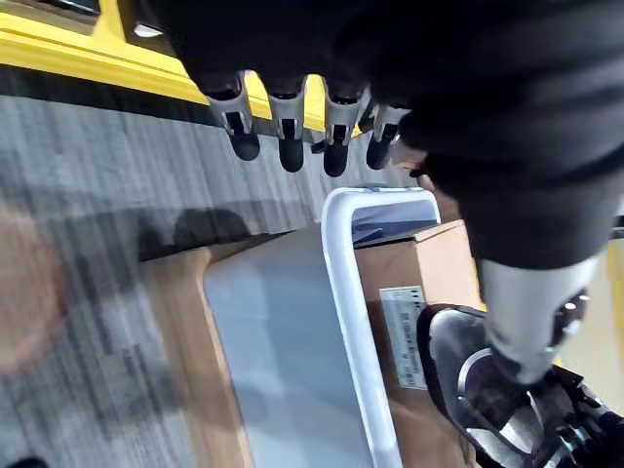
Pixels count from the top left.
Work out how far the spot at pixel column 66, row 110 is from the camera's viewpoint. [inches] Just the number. 20.1
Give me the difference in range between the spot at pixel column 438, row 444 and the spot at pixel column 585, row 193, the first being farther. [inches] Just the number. 11.0
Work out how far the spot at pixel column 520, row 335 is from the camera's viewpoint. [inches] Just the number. 7.6
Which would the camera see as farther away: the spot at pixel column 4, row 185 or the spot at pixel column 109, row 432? spot at pixel column 109, row 432
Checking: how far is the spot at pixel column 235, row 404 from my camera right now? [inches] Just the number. 21.3
